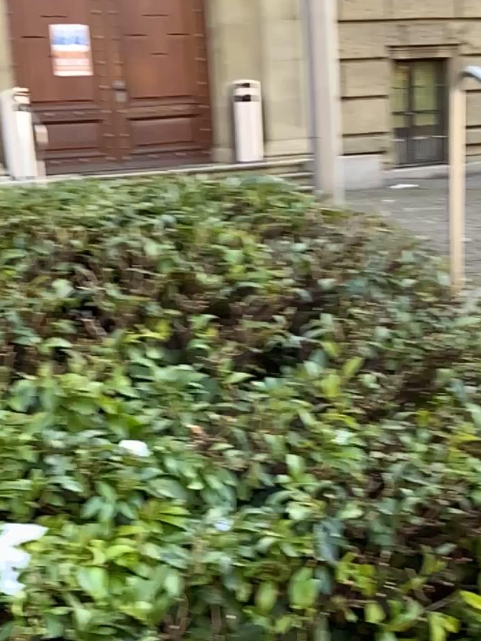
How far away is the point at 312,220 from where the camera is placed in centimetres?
367

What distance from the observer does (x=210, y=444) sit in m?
2.57

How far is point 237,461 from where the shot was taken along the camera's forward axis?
2.51 m

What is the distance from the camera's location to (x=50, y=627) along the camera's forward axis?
2.18 meters

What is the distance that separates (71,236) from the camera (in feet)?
10.7

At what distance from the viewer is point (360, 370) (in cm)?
291

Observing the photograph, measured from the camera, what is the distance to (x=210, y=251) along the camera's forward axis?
3306 millimetres

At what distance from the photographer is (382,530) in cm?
243

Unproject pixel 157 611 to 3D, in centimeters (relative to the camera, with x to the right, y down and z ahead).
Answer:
(-17, 58, 221)

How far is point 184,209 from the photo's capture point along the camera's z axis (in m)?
3.61
